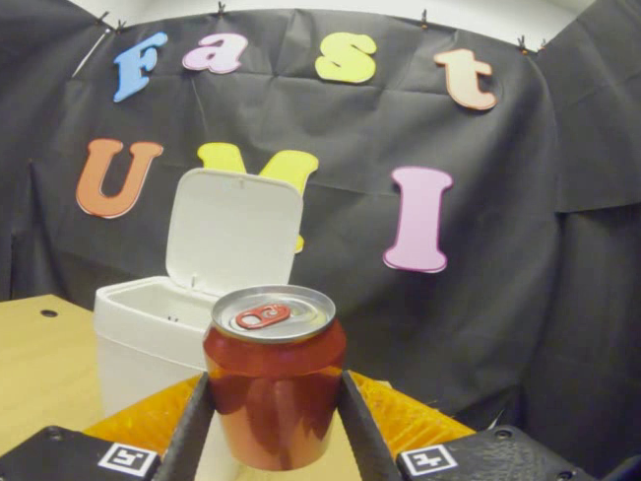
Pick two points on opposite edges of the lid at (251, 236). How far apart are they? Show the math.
Physical size ~ 19.8 cm
Edge pixels: (170, 224), (296, 244)
Size in pixels = sqrt((296 - 170)**2 + (244 - 224)**2) = 128 px
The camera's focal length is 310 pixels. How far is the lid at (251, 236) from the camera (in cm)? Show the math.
Depth = focal length * physical size / size in pixels = 310 * 19.8 / 128 = 48.0 cm
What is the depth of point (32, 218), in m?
0.918
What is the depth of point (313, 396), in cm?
10.9
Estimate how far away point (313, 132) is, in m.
0.848
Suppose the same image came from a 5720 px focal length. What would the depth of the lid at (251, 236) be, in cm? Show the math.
Depth = focal length * physical size / size in pixels = 5720 * 19.8 / 128 = 884.8 cm
